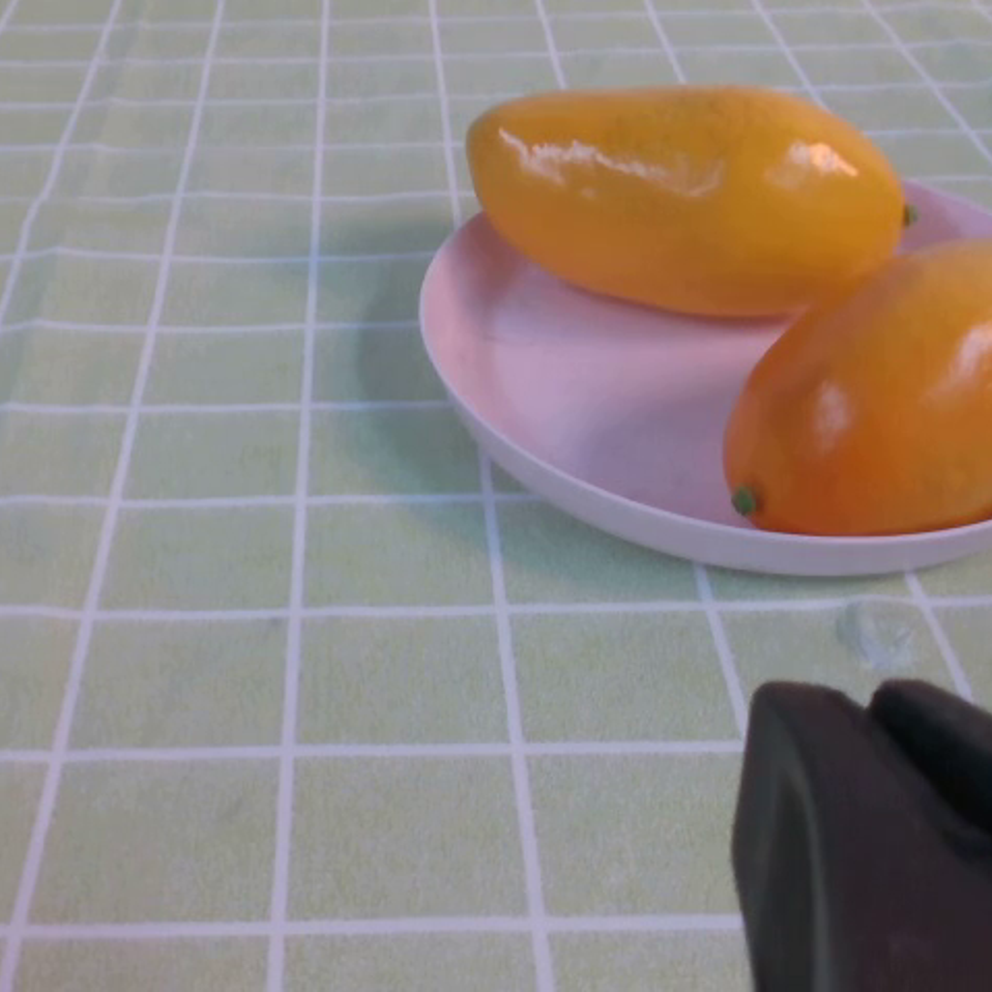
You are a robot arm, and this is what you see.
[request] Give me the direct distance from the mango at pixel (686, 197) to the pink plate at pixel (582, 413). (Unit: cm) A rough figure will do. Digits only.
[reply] 6
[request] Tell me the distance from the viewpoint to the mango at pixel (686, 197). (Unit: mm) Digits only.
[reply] 336
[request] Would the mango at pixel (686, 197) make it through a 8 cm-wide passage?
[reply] Yes.
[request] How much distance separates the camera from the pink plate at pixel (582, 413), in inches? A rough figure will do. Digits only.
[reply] 14
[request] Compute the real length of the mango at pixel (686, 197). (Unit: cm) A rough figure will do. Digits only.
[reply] 12
